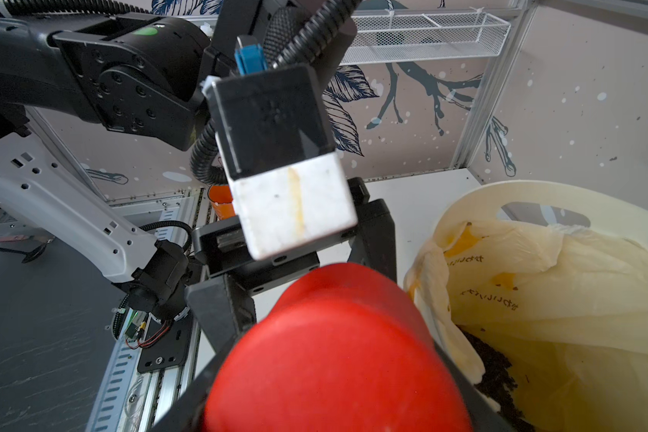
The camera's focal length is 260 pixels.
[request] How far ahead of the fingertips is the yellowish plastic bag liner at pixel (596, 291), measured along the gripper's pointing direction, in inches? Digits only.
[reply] 5.8
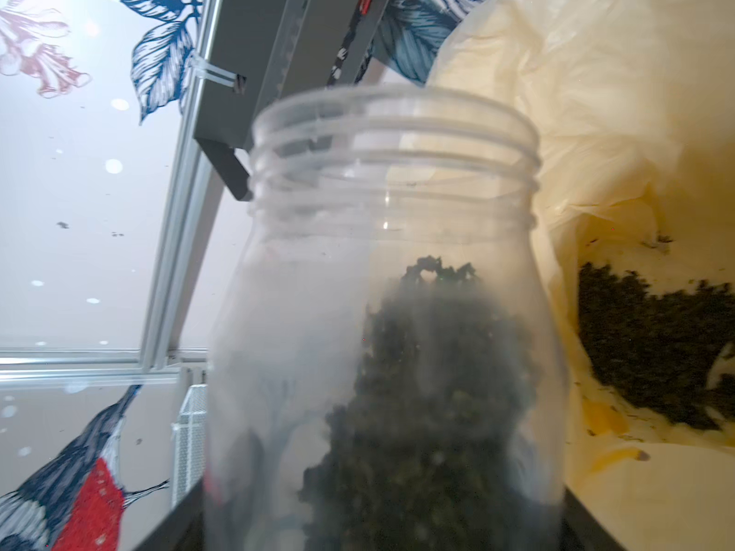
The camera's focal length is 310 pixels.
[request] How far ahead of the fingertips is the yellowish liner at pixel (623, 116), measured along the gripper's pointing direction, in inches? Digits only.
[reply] 6.5
